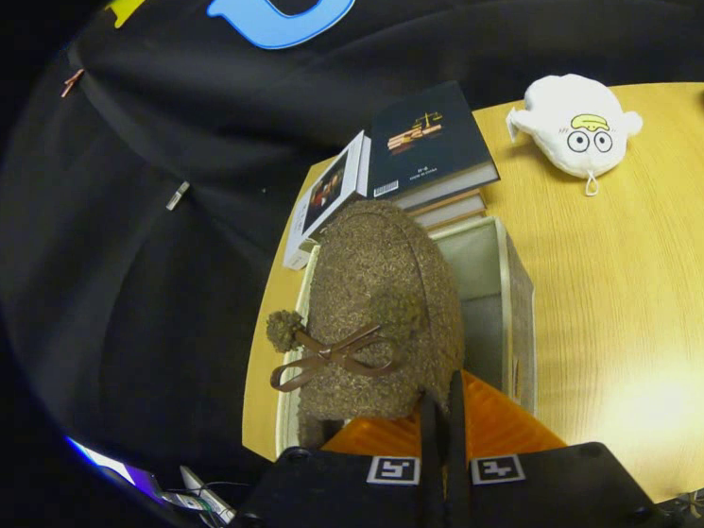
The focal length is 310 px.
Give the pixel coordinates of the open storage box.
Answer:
(515,305)

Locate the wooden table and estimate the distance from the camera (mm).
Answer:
(683, 296), 192 mm

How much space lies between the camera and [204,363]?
0.885 meters

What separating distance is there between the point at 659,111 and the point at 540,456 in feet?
2.070

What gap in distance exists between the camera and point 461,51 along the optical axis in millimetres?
493

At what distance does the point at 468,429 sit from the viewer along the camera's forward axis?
3.32 inches

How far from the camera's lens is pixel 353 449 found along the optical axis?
84 mm

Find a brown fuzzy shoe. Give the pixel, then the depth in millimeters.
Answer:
(381, 296), 128 millimeters

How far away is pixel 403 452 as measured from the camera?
3.11 inches

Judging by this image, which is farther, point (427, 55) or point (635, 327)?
point (427, 55)

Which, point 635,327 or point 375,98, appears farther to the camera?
point 375,98

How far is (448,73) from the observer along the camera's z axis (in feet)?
1.819

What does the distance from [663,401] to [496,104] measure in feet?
2.475

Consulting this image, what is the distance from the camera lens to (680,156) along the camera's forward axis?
0.230 meters

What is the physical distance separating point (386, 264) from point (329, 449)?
90 millimetres

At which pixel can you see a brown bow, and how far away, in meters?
(334, 357), 0.121 meters

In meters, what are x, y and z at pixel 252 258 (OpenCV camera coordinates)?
(-0.386, -0.021, 1.153)

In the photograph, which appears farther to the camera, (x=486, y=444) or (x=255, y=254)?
(x=255, y=254)

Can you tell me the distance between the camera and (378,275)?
13.5 centimetres

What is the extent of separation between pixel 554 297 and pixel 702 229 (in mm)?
234

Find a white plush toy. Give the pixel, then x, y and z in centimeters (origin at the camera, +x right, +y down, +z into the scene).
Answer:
(579, 130), at (27.2, -19.7, 27.7)

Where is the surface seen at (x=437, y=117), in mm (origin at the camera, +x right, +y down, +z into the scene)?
(116, -255, 408)
